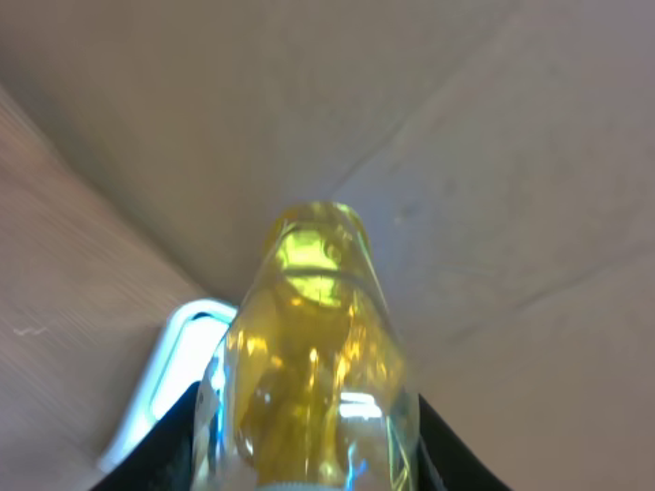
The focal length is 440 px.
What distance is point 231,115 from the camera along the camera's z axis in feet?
1.145

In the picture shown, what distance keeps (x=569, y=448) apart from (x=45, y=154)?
0.552 meters

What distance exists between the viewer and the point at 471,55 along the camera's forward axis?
9.98 inches

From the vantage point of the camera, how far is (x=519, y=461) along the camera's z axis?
1.304ft

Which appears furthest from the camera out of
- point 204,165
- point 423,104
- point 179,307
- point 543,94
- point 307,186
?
point 179,307

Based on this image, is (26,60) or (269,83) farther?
(26,60)

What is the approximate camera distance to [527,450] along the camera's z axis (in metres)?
0.385

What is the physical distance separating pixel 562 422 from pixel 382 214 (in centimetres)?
21.7

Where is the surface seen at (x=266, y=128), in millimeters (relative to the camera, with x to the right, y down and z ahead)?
(-47, -90, 340)

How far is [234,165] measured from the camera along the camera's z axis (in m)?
0.375

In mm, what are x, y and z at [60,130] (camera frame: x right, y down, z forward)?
(-280, -121, 452)

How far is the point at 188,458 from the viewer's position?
0.070m

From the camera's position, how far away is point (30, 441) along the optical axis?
0.313m

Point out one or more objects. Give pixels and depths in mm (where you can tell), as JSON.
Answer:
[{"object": "yellow bottle", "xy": [313, 328]}, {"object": "white barcode scanner", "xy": [163, 375], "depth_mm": 371}]

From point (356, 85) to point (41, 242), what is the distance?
31.3 cm

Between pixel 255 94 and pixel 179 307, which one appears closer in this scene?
pixel 255 94

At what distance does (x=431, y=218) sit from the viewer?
0.313 m

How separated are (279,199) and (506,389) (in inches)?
9.50
